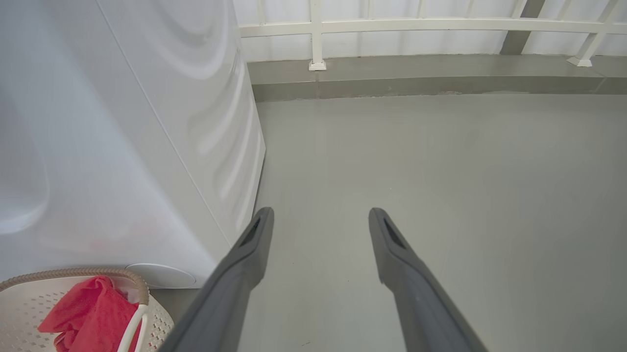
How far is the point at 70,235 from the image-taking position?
0.301m

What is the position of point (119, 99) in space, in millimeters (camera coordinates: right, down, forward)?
(-159, -63, 197)

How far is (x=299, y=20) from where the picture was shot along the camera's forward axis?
35.00 inches

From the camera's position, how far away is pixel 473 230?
19.73 inches

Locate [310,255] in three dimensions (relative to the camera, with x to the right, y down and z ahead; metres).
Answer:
(-0.001, 0.164, 0.490)

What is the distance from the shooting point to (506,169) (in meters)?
0.615

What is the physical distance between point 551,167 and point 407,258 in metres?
0.807

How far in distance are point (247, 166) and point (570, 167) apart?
83.1 cm

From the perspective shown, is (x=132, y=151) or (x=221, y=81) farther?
(x=221, y=81)

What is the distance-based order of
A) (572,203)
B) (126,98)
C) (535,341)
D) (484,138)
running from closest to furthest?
(126,98)
(535,341)
(572,203)
(484,138)

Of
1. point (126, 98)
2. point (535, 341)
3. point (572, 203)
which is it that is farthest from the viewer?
point (572, 203)

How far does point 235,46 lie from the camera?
0.481 m

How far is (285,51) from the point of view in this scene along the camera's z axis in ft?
3.253

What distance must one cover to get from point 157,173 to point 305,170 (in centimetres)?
44.7

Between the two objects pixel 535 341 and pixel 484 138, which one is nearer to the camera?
pixel 535 341

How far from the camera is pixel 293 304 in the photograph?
42.7 centimetres

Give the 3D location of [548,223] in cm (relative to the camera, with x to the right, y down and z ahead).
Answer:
(51.1, 10.4, 49.6)

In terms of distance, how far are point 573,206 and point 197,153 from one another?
790mm

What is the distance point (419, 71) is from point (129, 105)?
3.314ft

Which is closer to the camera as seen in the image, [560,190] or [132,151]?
[132,151]

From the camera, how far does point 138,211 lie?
265 millimetres

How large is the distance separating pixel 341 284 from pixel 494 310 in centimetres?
25.9

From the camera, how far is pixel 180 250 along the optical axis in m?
0.327
